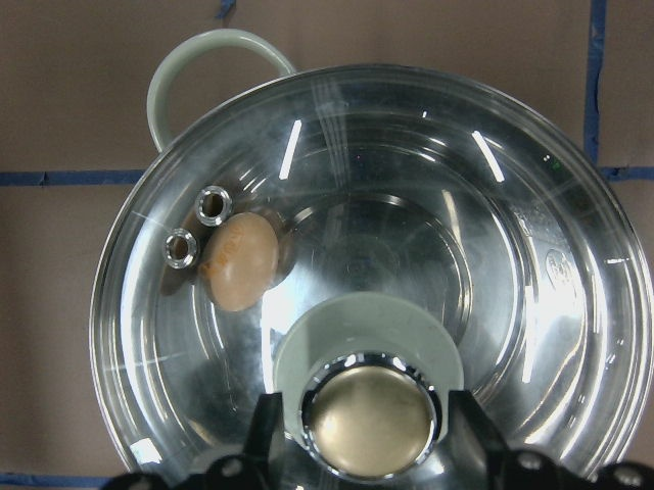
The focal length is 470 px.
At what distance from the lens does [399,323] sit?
167 mm

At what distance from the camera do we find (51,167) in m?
0.333

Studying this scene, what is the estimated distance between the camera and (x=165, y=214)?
20.8cm

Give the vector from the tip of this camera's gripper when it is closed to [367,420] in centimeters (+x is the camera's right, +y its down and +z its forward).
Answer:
(-0.1, -0.7, -1.8)

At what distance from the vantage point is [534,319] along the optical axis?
0.853 feet

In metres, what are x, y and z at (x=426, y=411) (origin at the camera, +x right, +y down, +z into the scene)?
(0.028, 0.051, 0.140)

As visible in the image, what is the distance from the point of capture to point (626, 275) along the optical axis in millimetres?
195

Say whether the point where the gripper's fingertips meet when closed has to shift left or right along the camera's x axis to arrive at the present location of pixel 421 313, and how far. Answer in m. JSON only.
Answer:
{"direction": "right", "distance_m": 0.021}

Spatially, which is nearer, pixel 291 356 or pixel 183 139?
pixel 291 356

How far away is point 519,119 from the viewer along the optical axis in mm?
192

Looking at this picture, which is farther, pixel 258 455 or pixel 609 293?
pixel 609 293

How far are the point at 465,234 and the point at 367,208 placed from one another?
0.058 m

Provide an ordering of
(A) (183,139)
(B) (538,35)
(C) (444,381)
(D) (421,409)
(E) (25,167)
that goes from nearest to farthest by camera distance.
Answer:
(D) (421,409)
(C) (444,381)
(A) (183,139)
(B) (538,35)
(E) (25,167)

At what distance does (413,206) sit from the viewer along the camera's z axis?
0.272 meters

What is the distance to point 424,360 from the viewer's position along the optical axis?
0.161 metres

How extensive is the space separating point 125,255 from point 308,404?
0.363ft

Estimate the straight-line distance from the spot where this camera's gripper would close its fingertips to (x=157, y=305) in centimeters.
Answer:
11.6

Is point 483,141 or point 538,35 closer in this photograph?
point 483,141

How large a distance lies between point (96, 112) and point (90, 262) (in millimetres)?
107

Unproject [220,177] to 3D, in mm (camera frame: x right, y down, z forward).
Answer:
(-52, -30, 217)

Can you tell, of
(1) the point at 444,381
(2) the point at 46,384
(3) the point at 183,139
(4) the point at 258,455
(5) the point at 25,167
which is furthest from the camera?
(2) the point at 46,384

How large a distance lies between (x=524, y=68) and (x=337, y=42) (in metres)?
0.124

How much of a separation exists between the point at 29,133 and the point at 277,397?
0.296 meters

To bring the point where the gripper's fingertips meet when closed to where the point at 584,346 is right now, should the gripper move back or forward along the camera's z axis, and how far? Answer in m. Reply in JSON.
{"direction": "forward", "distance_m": 0.056}

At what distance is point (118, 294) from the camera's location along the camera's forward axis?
0.677 feet

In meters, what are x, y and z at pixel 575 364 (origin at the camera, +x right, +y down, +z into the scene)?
(0.113, 0.058, 0.220)

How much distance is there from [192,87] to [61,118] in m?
0.096
